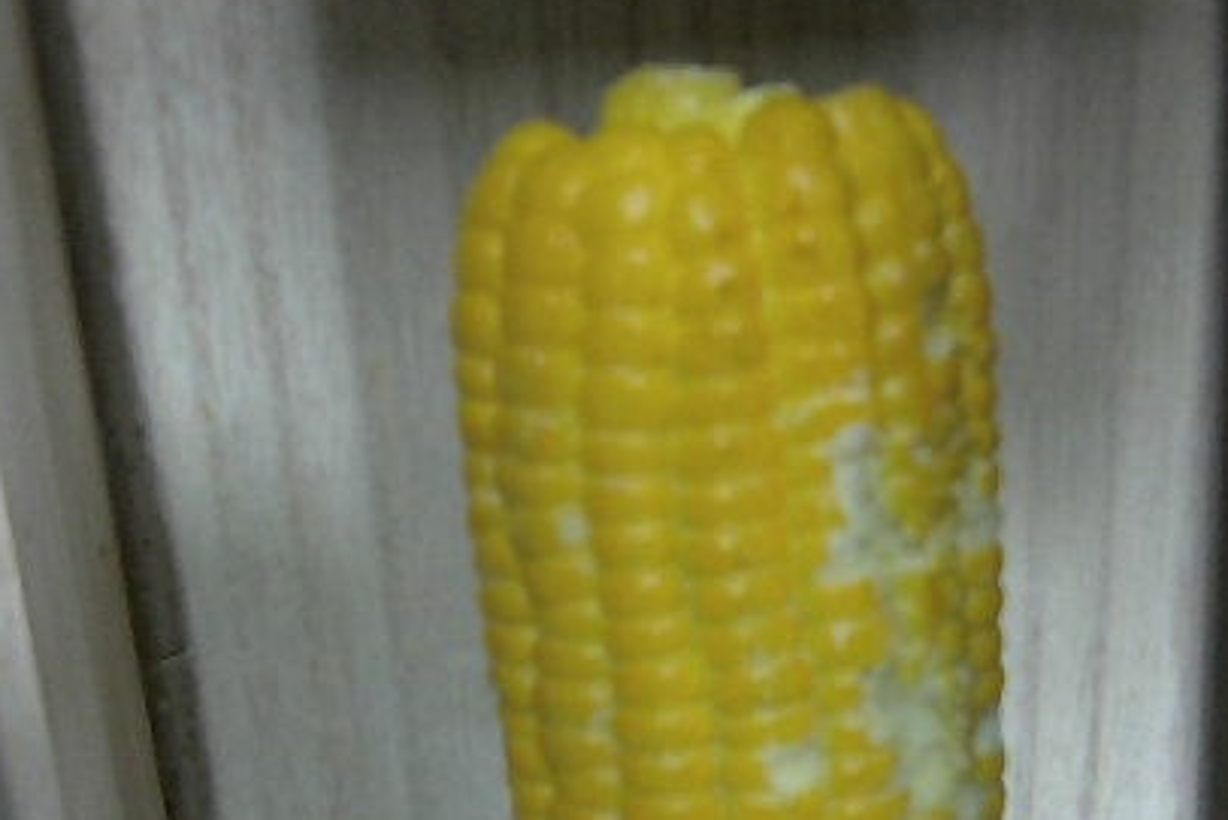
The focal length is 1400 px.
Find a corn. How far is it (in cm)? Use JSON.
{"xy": [724, 301], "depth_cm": 10.6}
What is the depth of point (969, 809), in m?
0.128
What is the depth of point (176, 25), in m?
0.159
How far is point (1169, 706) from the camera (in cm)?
20.1
